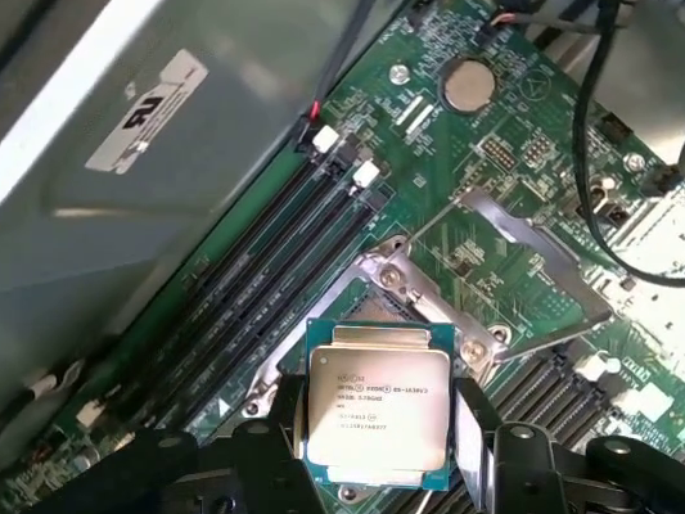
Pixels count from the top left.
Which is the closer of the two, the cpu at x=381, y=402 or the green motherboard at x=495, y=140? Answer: The cpu is nearer the lens.
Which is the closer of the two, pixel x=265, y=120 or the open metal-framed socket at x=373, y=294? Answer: Pixel x=265, y=120 is nearer the lens.
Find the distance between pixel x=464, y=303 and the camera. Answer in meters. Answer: I'd say 0.213 m.
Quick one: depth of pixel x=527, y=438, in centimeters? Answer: I'd say 10.3 cm.
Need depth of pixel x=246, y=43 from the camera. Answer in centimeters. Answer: It's roughly 11.6 cm from the lens.
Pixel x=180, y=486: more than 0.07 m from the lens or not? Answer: yes
